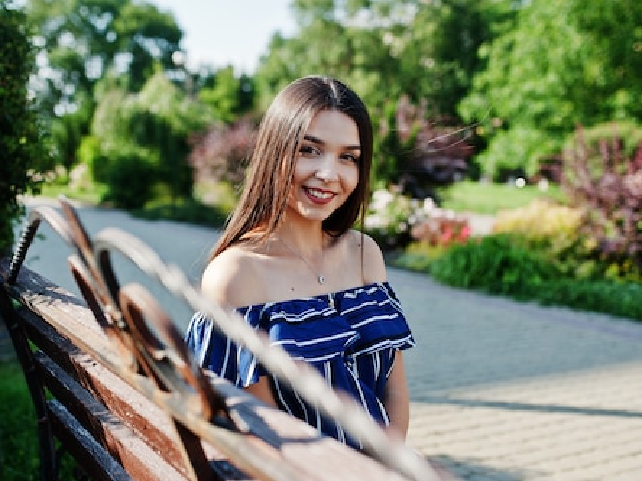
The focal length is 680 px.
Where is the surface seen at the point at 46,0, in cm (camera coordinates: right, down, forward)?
(-2236, -1959, 5495)

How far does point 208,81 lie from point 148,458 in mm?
58866

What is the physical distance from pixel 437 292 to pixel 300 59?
3851 centimetres

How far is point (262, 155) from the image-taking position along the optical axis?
2155 mm

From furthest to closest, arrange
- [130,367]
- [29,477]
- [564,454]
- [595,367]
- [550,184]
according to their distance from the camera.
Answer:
[550,184]
[595,367]
[564,454]
[29,477]
[130,367]

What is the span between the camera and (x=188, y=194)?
2364 cm

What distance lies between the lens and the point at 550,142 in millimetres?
20908

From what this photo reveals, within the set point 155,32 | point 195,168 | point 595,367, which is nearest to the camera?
point 595,367

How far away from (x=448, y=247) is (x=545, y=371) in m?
6.05

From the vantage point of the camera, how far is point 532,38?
70.1 ft

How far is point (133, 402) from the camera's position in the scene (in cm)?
127

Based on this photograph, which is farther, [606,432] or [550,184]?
[550,184]

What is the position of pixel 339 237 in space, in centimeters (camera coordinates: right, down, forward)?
(6, -1, 245)

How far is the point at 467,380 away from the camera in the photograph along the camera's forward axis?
19.0ft

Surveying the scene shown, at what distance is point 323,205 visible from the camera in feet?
7.04

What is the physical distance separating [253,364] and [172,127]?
23.2m

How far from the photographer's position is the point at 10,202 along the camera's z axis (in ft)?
11.2

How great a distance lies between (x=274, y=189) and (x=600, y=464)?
307 centimetres

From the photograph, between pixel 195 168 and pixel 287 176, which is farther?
pixel 195 168

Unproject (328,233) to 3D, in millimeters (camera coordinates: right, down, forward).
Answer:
(27, -26, 2463)

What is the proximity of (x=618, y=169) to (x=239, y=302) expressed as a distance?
10511 mm

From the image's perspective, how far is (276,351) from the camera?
0.80 metres

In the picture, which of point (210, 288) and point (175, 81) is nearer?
point (210, 288)
